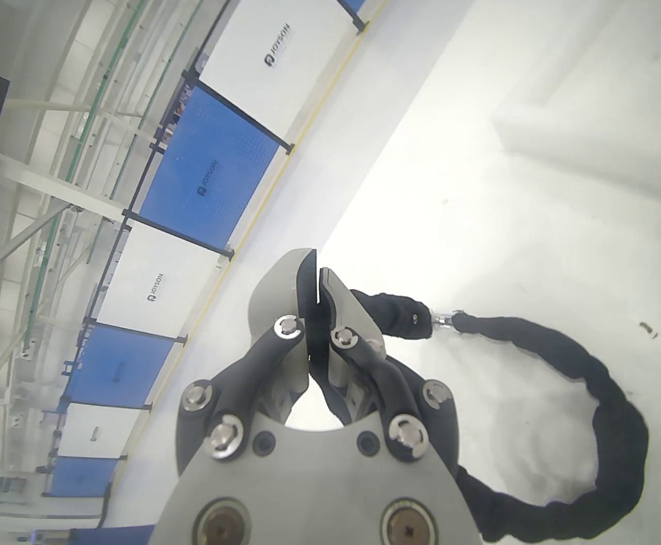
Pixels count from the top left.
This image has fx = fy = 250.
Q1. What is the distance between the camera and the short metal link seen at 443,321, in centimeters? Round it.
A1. about 24 centimeters

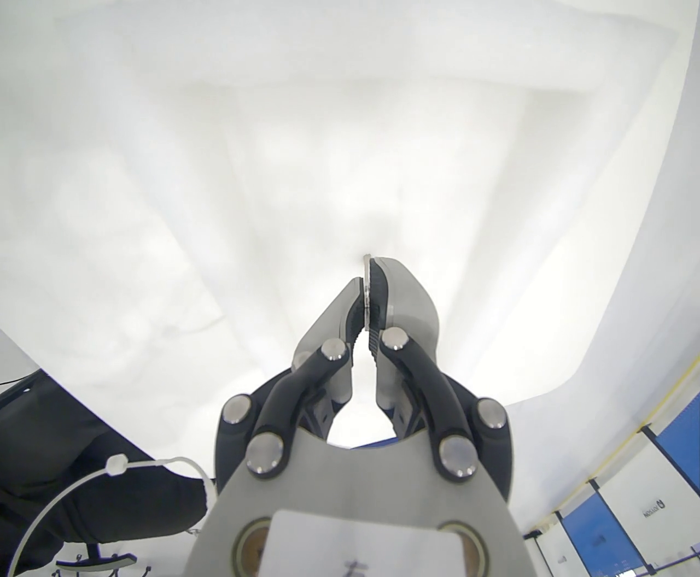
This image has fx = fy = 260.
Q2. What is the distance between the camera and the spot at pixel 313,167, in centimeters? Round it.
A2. about 16 centimeters

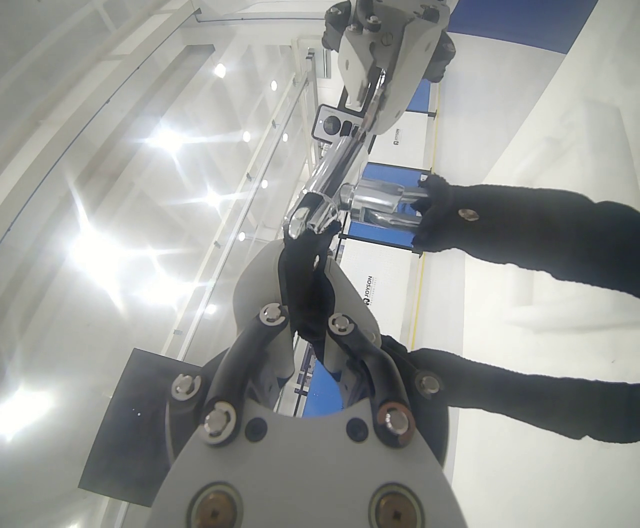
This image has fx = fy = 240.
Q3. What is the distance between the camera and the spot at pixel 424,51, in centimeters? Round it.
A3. about 13 centimeters

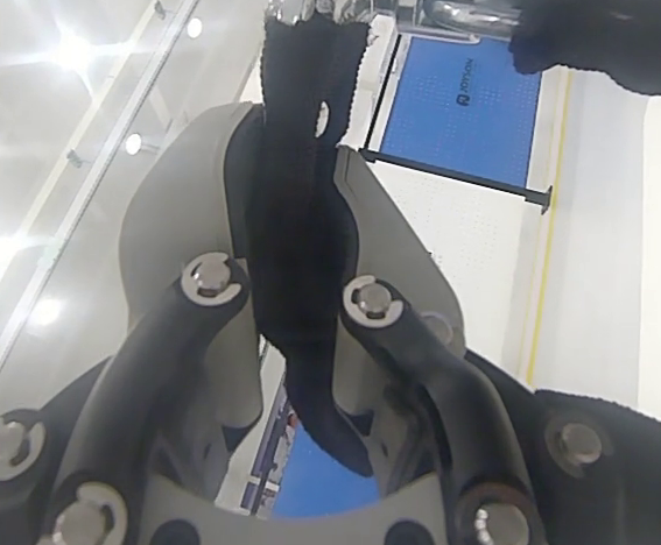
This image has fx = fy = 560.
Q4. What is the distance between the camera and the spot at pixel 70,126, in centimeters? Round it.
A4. about 401 centimeters

